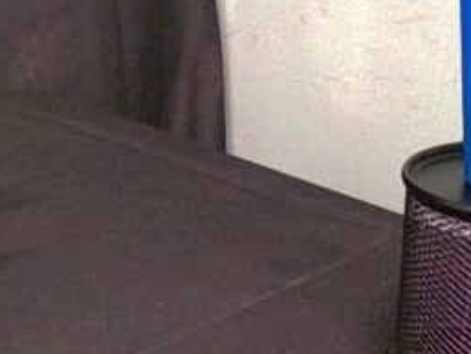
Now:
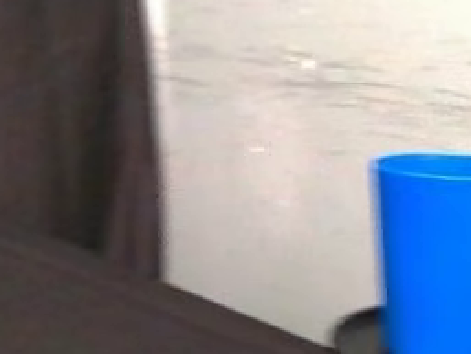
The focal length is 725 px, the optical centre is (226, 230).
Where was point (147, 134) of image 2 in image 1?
[208, 11]
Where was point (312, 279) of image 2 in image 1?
[381, 159]
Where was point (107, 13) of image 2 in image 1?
out of view
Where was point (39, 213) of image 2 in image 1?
[98, 94]
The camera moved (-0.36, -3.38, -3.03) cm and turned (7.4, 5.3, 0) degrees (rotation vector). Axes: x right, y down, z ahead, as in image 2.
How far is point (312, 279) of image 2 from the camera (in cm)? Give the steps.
Match in image 1: (381, 159)
Lens distortion: small
Corrected for the turn = (381, 159) rotated by (-7.4, -5.3, 0) degrees = (311, 253)
Disparity in y = 253 − 279 = -26 px
Pixels from centre = 253 − 230 = 23 px
Depth = (focal length × move down − pixels from centre × move ahead) / disparity = (725 × (-3.38) − 23 × (-3.03)) / (-26) = (-2450.5 − (-69.69)) / (-26) = -2380.81 / (-26) = 91.6 cm
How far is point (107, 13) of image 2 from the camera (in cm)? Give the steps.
Match in image 1: out of view, so can't triangulate
Depth ≈ 101.1 cm
